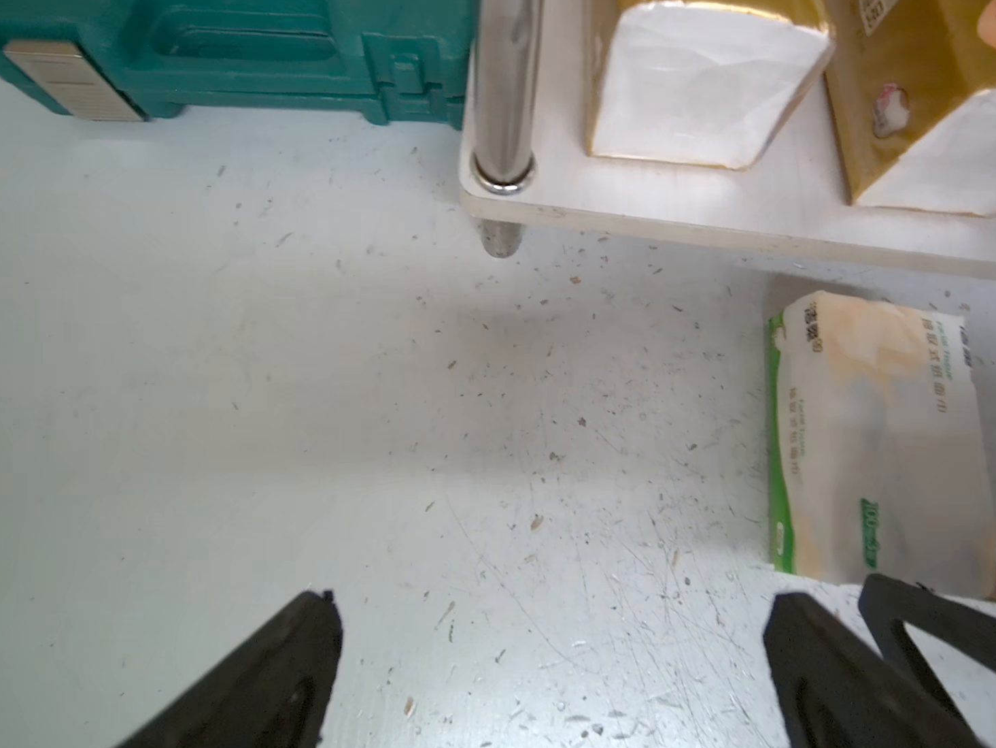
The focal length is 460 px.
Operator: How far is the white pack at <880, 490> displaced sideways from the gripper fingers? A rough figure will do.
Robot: right: 15cm
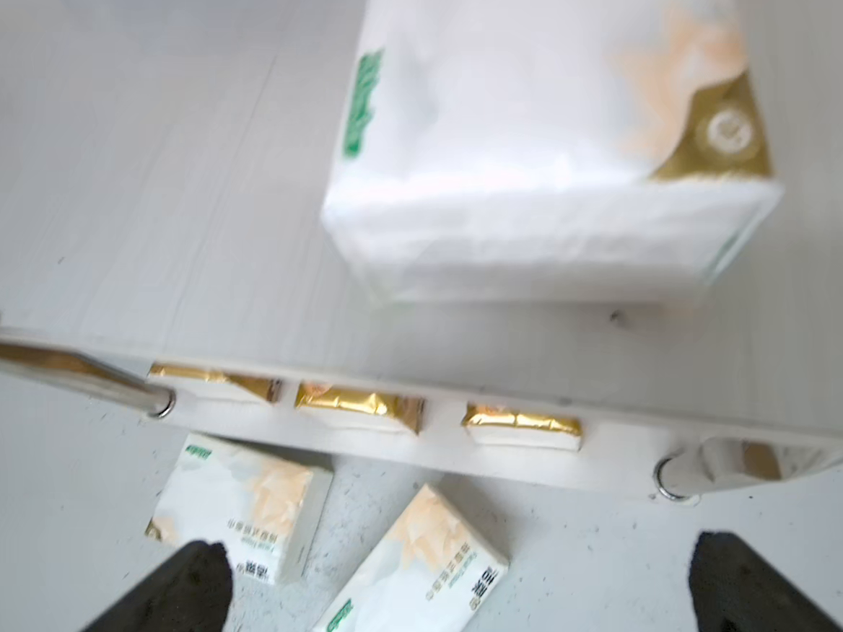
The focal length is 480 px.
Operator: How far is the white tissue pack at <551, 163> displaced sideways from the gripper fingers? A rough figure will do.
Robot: right: 2cm
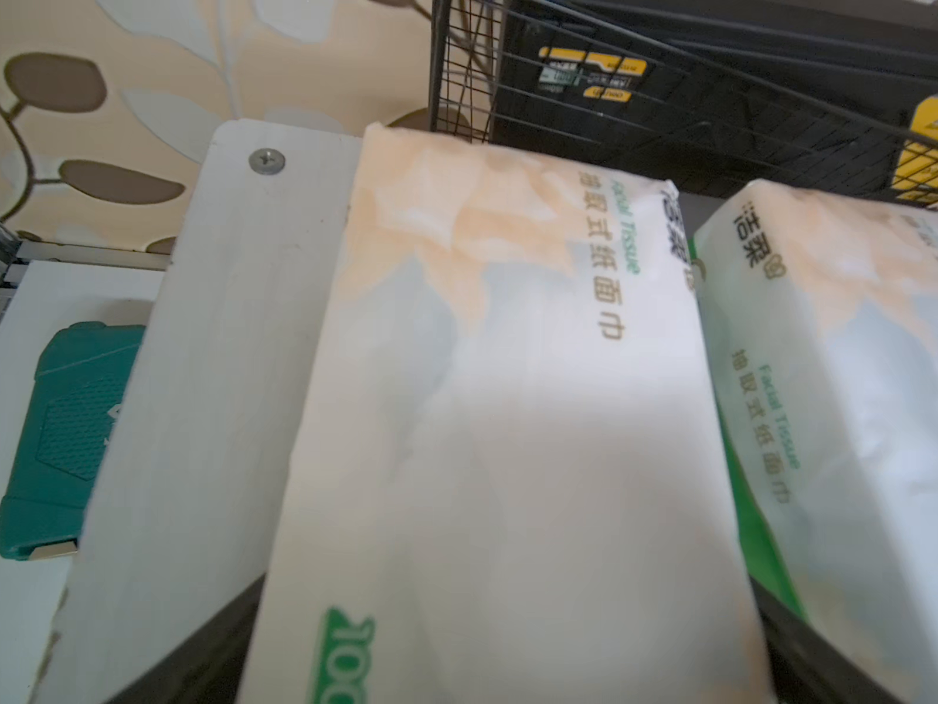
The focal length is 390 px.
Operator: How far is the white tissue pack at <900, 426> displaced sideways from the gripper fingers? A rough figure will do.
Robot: right: 10cm
